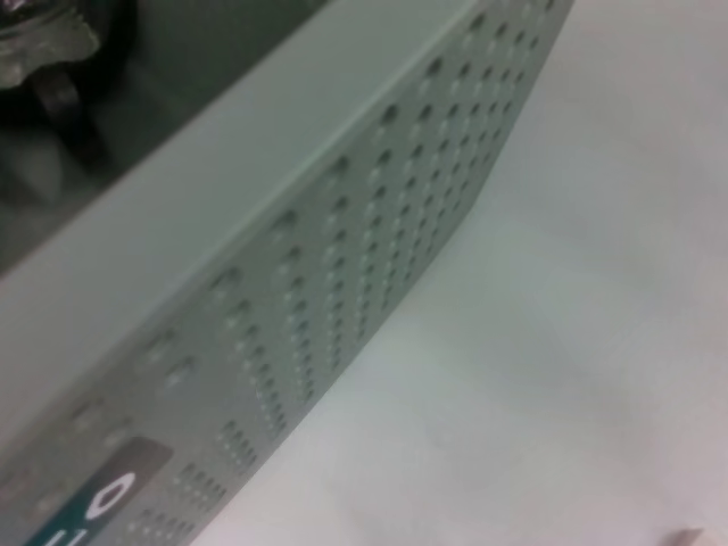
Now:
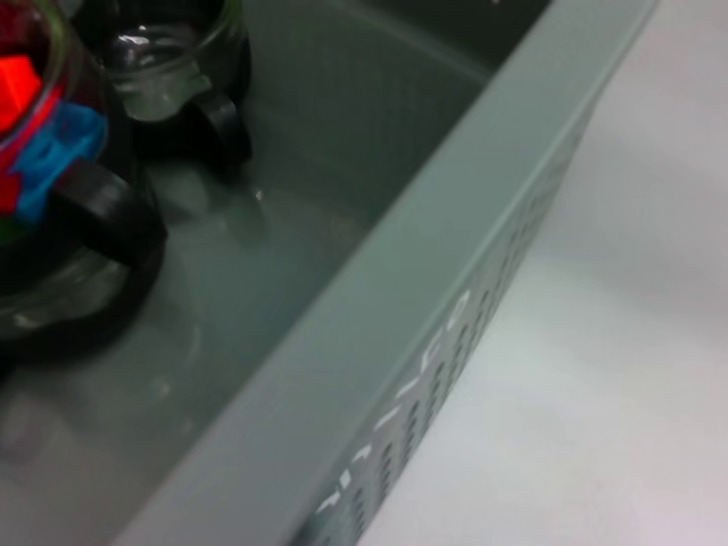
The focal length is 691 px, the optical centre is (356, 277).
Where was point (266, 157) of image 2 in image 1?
[138, 140]
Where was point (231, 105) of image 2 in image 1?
[72, 90]
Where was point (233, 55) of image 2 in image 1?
[99, 22]
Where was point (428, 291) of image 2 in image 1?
moved
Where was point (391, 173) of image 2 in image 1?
hidden
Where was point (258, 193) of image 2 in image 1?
hidden
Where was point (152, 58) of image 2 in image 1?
[28, 5]
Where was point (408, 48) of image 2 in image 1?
hidden
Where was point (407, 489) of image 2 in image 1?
out of view
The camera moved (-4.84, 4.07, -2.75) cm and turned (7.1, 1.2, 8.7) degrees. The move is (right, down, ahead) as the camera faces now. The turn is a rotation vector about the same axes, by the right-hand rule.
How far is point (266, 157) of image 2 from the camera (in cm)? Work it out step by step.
In image 1: (138, 140)
Lens distortion: small
Without the rotation = (138, 140) rotated by (-7.1, -1.2, -8.7) degrees = (113, 262)
Shift in x = 113 − 266 = -153 px
Pixels from centre = 113 − 356 = -243 px
Depth = (focal length × move right − pixels from centre × move ahead) ÷ shift = (691 × (-4.84) − (-243) × (-2.75)) ÷ (-153) = (-3344.44 − 668.25) ÷ (-153) = -4012.69 ÷ (-153) = 26.2 cm
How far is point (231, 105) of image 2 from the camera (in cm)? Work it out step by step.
In image 1: (72, 90)
Lens distortion: small
Without the rotation = (72, 90) rotated by (-7.1, -1.2, -8.7) degrees = (43, 223)
Shift in x = 43 − 231 = -188 px
Pixels from centre = 43 − 356 = -313 px
Depth = (focal length × move right − pixels from centre × move ahead) ÷ shift = (691 × (-4.84) − (-313) × (-2.75)) ÷ (-188) = (-3344.44 − 860.75) ÷ (-188) = -4205.19 ÷ (-188) = 22.4 cm
